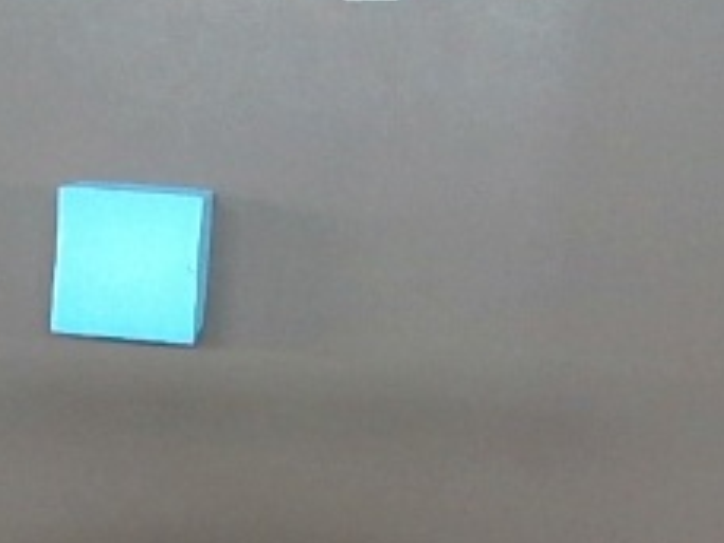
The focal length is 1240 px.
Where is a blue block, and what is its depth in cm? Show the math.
Position in the image: (134, 239)
Edges: (54, 258), (206, 267)
Size in the image = sqrt((206 - 54)^2 + (267 - 258)^2) = 152 px
Physical size ≈ 6.4 cm
Distance from the camera = focal length * physical size / size in the image = 1240 * 6.4 / 152 = 52.2 cm
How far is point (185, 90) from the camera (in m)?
0.554
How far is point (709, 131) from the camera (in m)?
0.558
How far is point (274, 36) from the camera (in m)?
0.550
